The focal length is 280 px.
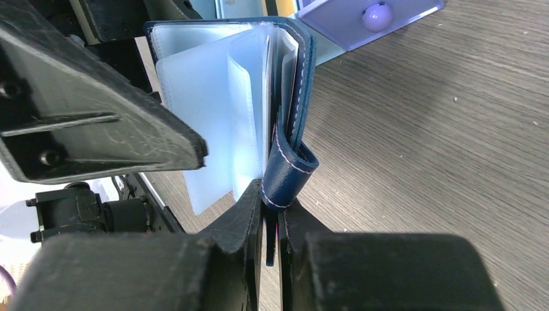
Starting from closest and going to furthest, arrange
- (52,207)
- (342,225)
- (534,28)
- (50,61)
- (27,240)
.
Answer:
1. (50,61)
2. (534,28)
3. (342,225)
4. (27,240)
5. (52,207)

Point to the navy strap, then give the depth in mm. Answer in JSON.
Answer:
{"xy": [289, 170], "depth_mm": 89}

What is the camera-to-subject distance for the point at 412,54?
0.681 ft

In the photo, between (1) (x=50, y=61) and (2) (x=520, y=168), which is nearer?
(1) (x=50, y=61)

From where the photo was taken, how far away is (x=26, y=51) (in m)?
0.094

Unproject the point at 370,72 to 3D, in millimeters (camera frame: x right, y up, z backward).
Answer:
(77, 68, -228)

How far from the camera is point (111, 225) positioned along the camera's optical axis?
0.398 m

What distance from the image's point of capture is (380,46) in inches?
8.78

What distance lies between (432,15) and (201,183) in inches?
7.77

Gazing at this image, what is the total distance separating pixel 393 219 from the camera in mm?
216

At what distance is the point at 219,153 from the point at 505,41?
7.44 inches

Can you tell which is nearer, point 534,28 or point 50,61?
point 50,61

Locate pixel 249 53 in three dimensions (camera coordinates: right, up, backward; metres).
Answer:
(-0.011, 0.042, -0.113)

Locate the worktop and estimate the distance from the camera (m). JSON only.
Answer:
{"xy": [421, 129], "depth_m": 0.204}

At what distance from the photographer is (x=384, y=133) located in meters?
0.221

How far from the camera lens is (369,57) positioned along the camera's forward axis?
229mm

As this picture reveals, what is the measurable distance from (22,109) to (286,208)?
0.111 m

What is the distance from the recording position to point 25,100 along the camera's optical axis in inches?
4.33

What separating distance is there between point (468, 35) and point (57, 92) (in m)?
0.233
